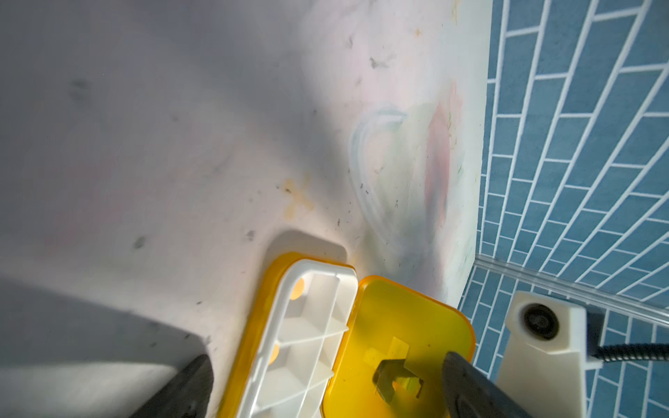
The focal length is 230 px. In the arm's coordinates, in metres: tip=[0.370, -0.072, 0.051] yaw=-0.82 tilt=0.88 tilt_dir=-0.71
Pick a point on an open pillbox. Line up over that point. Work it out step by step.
Open pillbox: pixel (304, 340)
Spot straight below the gripper: (284, 324)
Gap right in the image: about 0.007 m
Gap up in the image: about -0.012 m
Image right, in the arm's axes = (cos(yaw), sin(yaw)) = (cos(-0.82), sin(-0.82)) = (0.682, -0.731)
Image up, in the arm's axes = (-sin(yaw), cos(yaw)) = (0.731, 0.682)
Move = gap right * image right + gap up * image up = 0.007 * (0.682, -0.731) + (-0.012) * (0.731, 0.682) = (-0.004, -0.013) m
Goal = tip + move = (0.370, -0.072) + (-0.004, -0.013) = (0.366, -0.085) m
Distance to move = sqrt((-0.004)^2 + (-0.013)^2) = 0.014 m
Lined up before moving (within 0.02 m)? 0.014 < 0.02, so yes
